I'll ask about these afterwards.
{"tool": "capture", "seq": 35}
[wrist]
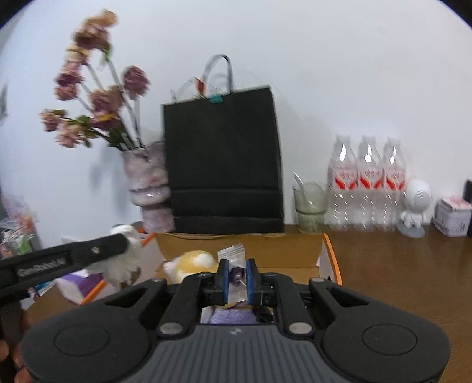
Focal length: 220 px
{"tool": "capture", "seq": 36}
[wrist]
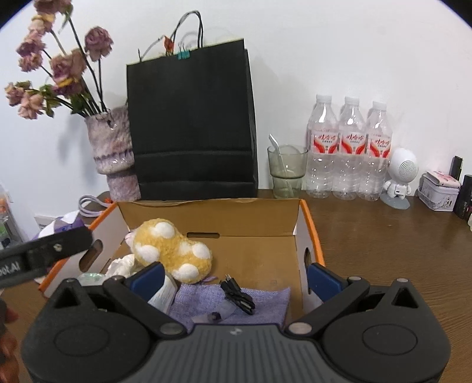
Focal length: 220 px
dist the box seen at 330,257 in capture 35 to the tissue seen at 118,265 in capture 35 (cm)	26.8
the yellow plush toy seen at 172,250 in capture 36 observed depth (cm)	24.2
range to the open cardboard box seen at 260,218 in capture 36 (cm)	34.7
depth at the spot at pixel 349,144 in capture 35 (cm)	41.9
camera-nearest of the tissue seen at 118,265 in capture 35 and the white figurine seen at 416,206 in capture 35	tissue
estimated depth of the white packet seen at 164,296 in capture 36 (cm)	22.4
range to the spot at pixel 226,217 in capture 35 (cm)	48.0
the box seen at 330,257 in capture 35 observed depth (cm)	28.9
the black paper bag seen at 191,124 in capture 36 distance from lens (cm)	37.5
